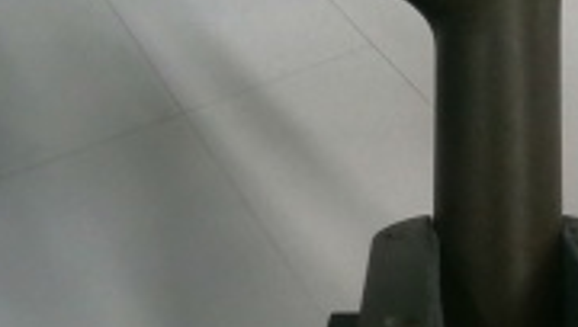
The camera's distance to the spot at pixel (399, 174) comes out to 27.7 cm.
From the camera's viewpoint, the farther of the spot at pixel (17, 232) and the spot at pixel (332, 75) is the spot at pixel (332, 75).
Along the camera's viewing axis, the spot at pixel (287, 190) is 27.6 cm out.
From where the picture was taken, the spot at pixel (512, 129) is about 8.6 cm away.
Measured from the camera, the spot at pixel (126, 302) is 24.7 cm away.
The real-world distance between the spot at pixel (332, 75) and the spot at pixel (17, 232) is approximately 14.1 cm.
